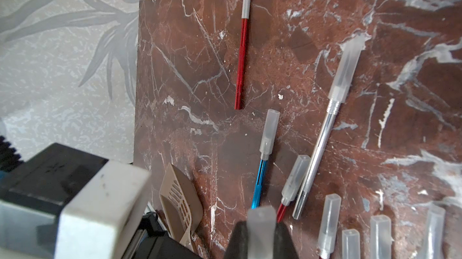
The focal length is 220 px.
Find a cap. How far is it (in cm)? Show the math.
Location: (293, 183)
Edges: (284, 205), (305, 155)
Size in pixels = √((305 − 284)² + (205 − 155)²) = 54 px
True size ≈ 5.0 cm
Distance from the camera = focal length × true size ÷ size in pixels = 220 × 5.0 ÷ 54 = 20.4 cm
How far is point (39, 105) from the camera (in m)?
0.502
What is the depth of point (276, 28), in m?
0.214
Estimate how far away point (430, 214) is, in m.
0.121
